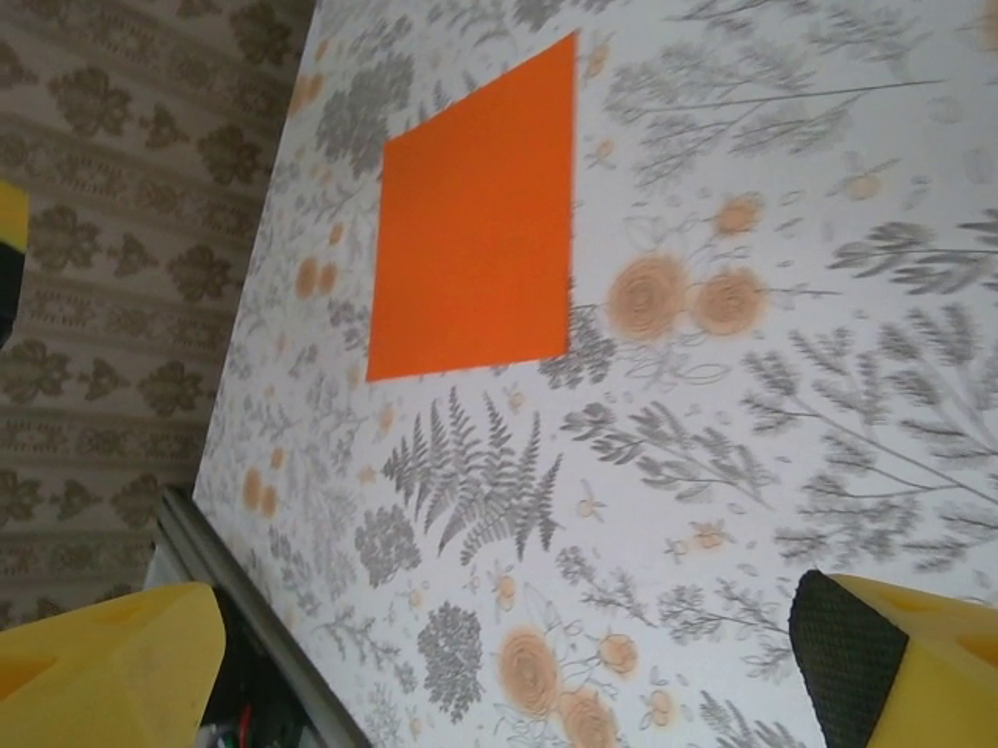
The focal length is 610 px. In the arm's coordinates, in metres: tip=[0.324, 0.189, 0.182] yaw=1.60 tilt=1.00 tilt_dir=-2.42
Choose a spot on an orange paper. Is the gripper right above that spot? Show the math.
Orange paper: at (476, 187)
Where the gripper would land: (854, 560)
Gap right in the image: about -0.184 m
Gap up in the image: about 0.228 m
Image right, in the arm's axes = (cos(yaw), sin(yaw)) = (cos(1.60), sin(1.60)) = (-0.029, 1.000)
Image up, in the arm's axes = (-sin(yaw), cos(yaw)) = (-1.000, -0.029)
Move = gap right * image right + gap up * image up = -0.184 * (-0.029, 1.000) + 0.228 * (-1.000, -0.029) = (-0.223, -0.191) m
Goal = tip + move = (0.324, 0.189) + (-0.223, -0.191) = (0.101, -0.002) m
Length of the move = sqrt((-0.223)^2 + (-0.191)^2) = 0.294 m
Lined up (within 0.02 m)? 0.294 >= 0.02, so no
